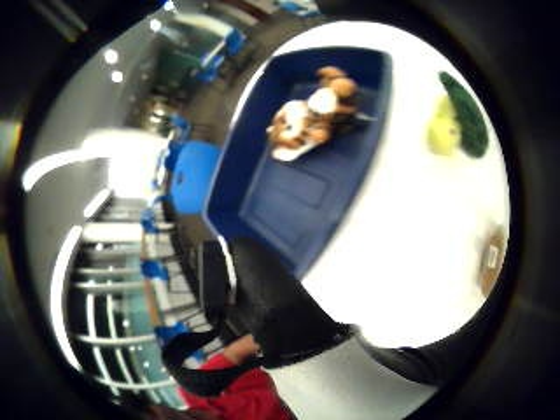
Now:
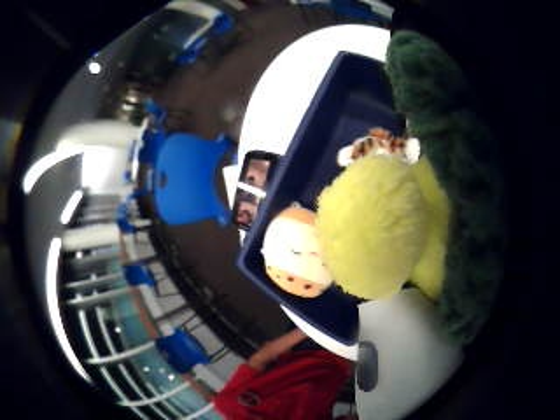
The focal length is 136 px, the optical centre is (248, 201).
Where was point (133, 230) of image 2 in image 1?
[156, 231]
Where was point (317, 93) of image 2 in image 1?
[257, 81]
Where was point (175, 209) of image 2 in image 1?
[187, 199]
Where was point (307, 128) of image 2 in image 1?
[249, 105]
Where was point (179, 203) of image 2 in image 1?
[190, 195]
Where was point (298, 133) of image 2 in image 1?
[243, 110]
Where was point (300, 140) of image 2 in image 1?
[244, 114]
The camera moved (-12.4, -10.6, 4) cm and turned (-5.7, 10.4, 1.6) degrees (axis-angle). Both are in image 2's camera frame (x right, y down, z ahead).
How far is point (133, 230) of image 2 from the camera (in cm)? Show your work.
Match in image 1: (156, 231)
Lens distortion: too large to triangulate
Depth ≈ 217.2 cm
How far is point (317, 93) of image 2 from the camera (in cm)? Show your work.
Match in image 1: (257, 81)
Lens distortion: too large to triangulate
Depth ≈ 14.7 cm
